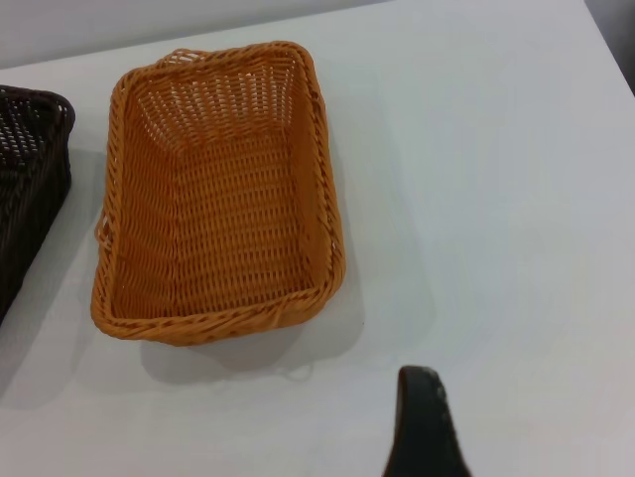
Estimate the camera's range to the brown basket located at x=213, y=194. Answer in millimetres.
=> 588
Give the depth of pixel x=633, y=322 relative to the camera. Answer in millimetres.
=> 475
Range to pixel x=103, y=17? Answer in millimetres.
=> 736
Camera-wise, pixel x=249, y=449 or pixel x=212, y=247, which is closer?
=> pixel x=249, y=449
